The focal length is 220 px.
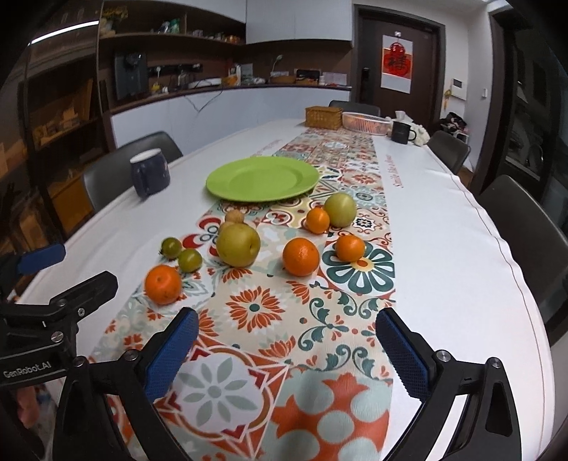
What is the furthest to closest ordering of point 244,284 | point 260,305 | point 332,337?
point 244,284 → point 260,305 → point 332,337

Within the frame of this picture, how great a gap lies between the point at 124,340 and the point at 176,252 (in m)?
0.13

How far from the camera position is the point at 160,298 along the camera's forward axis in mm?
190

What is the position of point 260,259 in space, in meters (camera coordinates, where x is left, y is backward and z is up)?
(0.033, -0.262, -0.019)

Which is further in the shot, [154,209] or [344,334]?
[154,209]

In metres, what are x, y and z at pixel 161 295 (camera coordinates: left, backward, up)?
(0.126, -0.189, -0.052)

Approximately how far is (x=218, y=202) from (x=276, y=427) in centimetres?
34.4

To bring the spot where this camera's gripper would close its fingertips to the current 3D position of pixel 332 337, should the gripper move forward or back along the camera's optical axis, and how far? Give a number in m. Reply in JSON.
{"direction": "forward", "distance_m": 0.055}

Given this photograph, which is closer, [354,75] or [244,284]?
[244,284]

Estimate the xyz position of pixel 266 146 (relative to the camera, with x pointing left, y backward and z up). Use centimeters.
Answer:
(6.5, -64.7, 31.0)

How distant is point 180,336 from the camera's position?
0.09m

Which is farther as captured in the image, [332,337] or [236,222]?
[236,222]

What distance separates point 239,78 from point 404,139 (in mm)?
1577

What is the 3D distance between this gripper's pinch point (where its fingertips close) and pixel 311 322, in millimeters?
81

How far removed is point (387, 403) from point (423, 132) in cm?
116.6

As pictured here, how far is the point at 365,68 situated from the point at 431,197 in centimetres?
224.5

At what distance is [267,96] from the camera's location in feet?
5.89

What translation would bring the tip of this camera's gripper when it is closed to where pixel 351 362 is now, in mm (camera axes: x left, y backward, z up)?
(-54, -34, -66)

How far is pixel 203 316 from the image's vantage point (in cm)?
19.8

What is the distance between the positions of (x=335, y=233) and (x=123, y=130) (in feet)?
3.60

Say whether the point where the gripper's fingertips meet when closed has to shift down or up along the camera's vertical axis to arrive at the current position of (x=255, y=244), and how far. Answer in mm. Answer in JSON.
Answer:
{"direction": "up", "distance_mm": 36}

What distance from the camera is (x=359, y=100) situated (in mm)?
1906

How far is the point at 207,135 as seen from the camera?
1341 millimetres

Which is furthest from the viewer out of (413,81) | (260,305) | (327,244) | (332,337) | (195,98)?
(413,81)

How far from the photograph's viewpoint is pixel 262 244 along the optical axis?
283 millimetres

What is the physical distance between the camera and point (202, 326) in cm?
18.9

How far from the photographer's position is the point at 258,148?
633 mm
